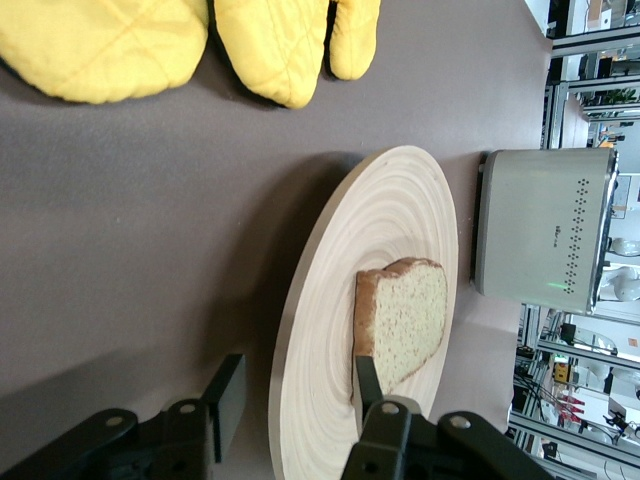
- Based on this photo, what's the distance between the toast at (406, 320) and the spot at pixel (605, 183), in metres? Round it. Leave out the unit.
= 0.39
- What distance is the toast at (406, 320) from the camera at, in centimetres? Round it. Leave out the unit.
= 34
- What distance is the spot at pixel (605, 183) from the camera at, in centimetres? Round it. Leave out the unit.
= 52
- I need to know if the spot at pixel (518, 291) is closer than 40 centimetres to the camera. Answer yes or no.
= No.
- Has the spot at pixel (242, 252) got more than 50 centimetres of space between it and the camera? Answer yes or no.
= No.
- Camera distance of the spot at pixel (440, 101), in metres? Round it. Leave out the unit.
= 0.45
